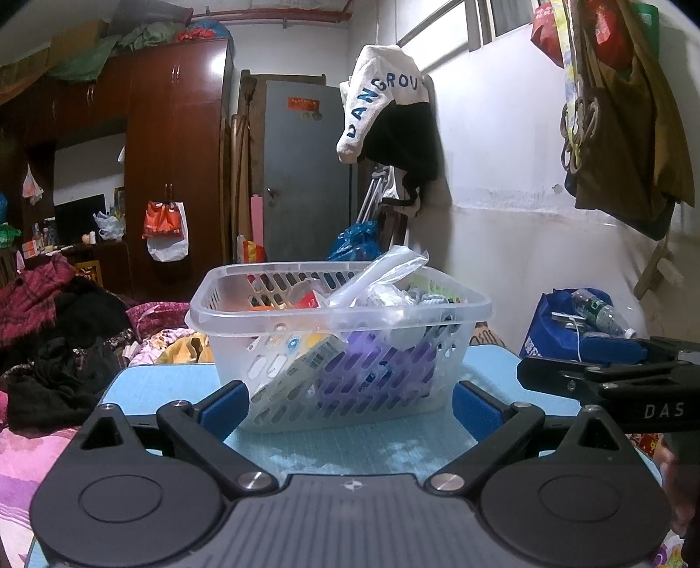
<question>please estimate depth for the spot at <612, 221>
In millimeters, please. Leave out the unit.</question>
<answer>583</answer>
<question>Give me the range from the camera to the spot at <319, 180>. In millimeters, please. Leave out the unit.</question>
<answer>2565</answer>
<question>Depth reading at the spot at <554, 397>? In millimeters, please. Leave out the unit.</question>
<answer>360</answer>
<question>How far away does the spot at <152, 188> sit from the point where this was shot? In millimeters, please. Leave out the unit.</question>
<answer>1927</answer>
